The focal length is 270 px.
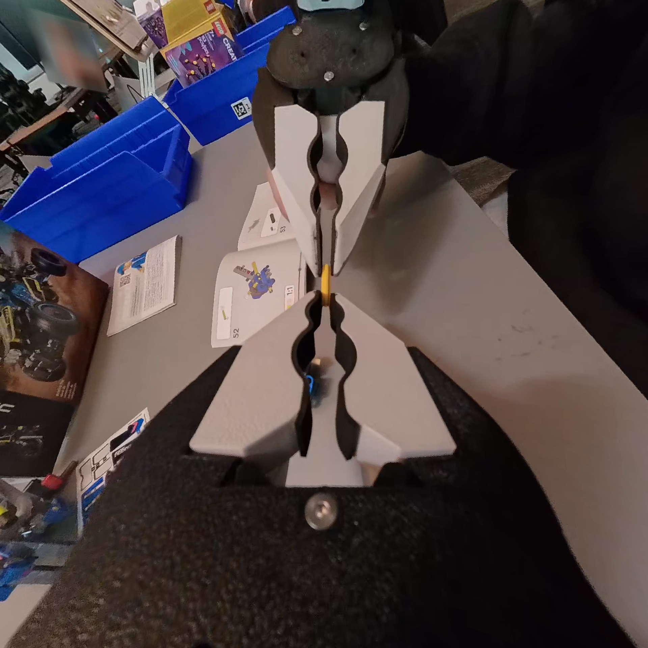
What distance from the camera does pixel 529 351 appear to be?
17.5 cm

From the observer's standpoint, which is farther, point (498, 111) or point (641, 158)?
point (498, 111)

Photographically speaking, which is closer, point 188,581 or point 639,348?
point 188,581

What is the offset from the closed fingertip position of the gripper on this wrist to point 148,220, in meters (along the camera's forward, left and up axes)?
(0.298, 0.291, 0.157)

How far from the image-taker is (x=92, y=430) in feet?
0.901

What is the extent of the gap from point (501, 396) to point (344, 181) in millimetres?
158

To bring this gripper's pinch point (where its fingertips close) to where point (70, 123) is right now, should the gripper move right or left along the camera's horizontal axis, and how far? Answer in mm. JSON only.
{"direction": "left", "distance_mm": 2241}

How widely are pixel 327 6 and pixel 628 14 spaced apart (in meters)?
0.221

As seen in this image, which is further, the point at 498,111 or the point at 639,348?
the point at 498,111

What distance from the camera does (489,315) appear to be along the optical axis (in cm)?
19.5

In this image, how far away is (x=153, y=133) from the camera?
1.678 feet

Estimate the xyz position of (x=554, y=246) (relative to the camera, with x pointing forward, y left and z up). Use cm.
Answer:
(20.2, -17.1, 5.8)

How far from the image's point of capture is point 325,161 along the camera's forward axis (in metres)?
0.191

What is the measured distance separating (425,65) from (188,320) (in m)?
0.322

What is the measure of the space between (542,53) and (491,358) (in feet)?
0.792

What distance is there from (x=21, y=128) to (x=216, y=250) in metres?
3.627

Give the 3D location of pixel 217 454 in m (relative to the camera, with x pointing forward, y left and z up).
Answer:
(0.064, 0.025, -0.030)

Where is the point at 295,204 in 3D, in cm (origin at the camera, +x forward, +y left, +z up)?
(14.5, 1.5, 6.4)

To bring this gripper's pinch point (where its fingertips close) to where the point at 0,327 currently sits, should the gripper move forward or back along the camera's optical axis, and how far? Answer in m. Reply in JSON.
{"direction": "forward", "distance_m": 0.110}

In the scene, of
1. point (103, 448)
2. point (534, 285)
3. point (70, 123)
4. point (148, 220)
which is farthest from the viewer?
point (70, 123)

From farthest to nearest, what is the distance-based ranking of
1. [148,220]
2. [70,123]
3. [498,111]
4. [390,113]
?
1. [70,123]
2. [148,220]
3. [498,111]
4. [390,113]

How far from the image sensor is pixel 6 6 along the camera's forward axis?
3.054m

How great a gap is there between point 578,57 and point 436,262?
186mm

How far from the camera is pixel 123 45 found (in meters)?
0.768

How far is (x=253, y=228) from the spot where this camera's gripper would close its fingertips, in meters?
0.236

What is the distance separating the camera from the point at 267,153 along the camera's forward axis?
0.500ft

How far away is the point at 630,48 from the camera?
20.5 cm
